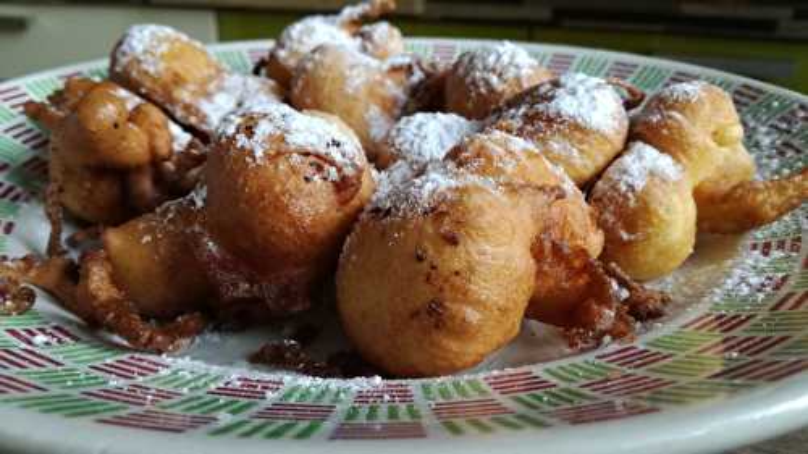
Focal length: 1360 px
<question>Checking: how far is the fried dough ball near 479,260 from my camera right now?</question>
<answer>30 cm or so.</answer>
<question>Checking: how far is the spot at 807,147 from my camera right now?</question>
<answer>41 cm or so.</answer>
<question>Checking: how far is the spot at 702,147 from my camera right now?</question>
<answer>37 cm or so.</answer>
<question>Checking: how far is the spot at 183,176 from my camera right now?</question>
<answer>39 cm or so.</answer>
